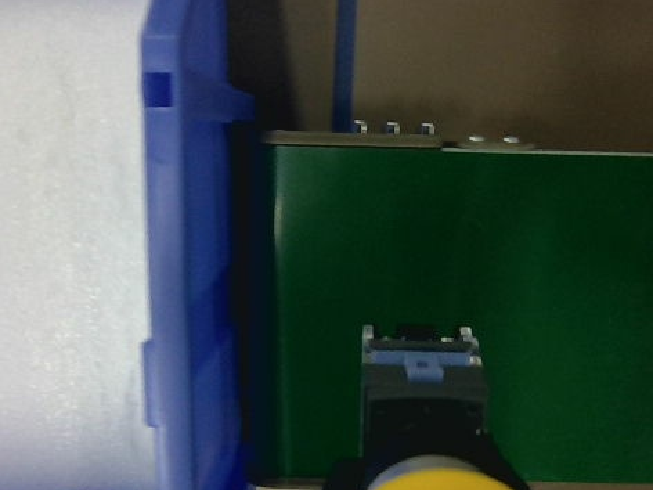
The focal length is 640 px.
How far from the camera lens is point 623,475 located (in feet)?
0.91

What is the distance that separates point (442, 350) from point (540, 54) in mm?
204

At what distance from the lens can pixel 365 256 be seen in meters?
0.27

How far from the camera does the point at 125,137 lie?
12.05 inches

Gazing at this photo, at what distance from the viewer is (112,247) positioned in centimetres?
31.4

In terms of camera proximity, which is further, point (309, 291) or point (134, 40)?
point (134, 40)

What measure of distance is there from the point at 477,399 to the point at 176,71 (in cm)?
12.9

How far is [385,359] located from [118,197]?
0.19 metres

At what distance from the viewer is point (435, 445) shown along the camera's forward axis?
136 mm

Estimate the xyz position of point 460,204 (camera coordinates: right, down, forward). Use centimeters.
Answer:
(5.6, -1.7, 26.7)

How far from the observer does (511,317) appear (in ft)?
0.90

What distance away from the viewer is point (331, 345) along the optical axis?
0.916 ft

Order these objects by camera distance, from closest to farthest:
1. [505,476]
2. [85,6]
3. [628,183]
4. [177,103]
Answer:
[505,476] → [177,103] → [628,183] → [85,6]

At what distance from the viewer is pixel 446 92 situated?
325 millimetres

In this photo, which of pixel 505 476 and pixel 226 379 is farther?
pixel 226 379

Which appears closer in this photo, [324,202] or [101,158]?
[324,202]

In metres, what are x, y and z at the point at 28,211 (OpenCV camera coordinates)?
(-0.140, -0.016, 0.314)

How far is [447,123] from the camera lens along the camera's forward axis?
32.7 cm

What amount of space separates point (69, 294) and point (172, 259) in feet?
0.45

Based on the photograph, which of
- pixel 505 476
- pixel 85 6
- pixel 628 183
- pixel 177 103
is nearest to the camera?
pixel 505 476

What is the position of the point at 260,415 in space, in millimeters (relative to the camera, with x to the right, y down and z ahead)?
(-29, 76, 286)

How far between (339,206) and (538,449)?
140mm

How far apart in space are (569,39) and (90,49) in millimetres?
229
